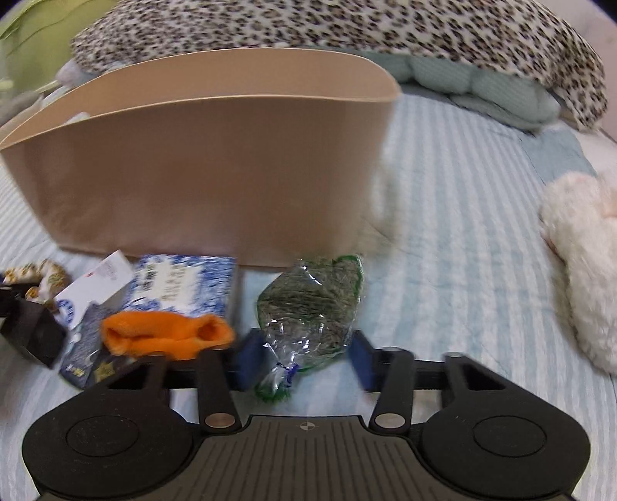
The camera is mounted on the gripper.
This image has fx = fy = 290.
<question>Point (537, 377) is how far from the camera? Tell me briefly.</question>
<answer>Point (537, 377) is at a depth of 5.6 in.</answer>
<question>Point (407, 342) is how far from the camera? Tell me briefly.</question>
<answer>Point (407, 342) is at a depth of 6.4 in.</answer>
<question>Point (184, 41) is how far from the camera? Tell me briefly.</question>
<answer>Point (184, 41) is at a depth of 20.0 in.</answer>
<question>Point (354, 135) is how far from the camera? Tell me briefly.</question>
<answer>Point (354, 135) is at a depth of 4.5 in.</answer>
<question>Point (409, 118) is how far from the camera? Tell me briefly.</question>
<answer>Point (409, 118) is at a depth of 15.4 in.</answer>
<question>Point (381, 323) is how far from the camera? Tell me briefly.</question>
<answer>Point (381, 323) is at a depth of 6.7 in.</answer>
